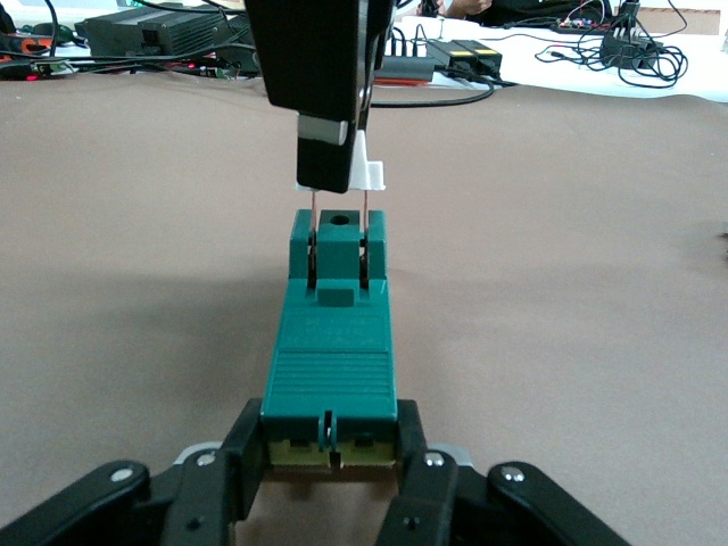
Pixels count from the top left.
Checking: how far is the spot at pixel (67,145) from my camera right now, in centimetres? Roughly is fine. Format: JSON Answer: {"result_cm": 38}
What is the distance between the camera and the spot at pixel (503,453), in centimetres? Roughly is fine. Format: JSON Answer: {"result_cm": 16}
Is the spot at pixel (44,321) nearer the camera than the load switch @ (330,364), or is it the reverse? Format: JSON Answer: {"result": "load switch @ (330,364)"}
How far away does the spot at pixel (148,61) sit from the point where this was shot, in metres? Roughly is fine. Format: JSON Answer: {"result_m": 0.57}
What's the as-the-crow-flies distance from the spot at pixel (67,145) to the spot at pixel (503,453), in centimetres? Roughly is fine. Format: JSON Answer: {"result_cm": 42}
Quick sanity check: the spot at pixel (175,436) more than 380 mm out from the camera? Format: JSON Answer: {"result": false}
